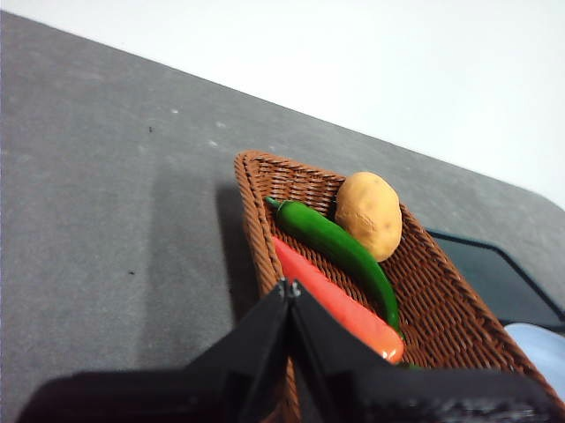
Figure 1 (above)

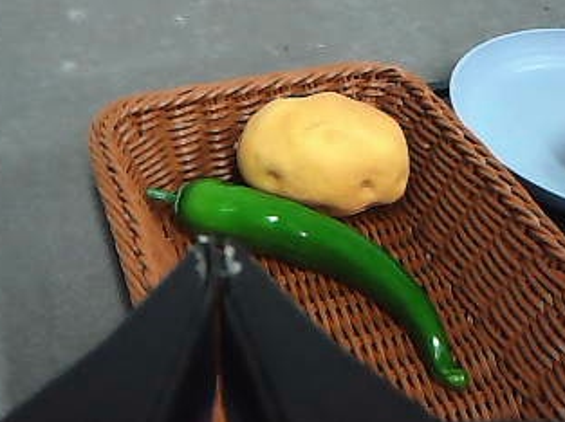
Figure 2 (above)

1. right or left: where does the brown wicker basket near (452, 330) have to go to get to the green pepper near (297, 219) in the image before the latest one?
Left.
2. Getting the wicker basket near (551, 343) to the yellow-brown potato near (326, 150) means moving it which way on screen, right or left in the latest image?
Left.
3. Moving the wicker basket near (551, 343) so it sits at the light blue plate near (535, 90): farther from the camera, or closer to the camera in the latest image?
Farther.
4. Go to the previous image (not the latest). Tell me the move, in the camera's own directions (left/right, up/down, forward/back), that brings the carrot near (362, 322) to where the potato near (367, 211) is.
Right 2.4 centimeters, up 7.2 centimeters and forward 10.2 centimeters.
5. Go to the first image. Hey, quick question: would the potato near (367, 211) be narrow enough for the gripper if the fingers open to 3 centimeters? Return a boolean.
False
